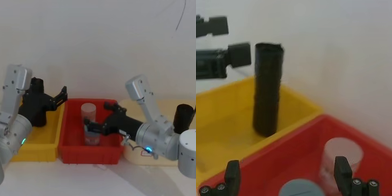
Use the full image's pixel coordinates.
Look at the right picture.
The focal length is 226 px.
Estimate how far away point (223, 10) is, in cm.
57.4
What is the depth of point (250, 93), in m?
0.457
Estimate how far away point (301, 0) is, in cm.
40.4
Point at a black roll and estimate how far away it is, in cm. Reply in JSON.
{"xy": [267, 89], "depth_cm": 34.8}
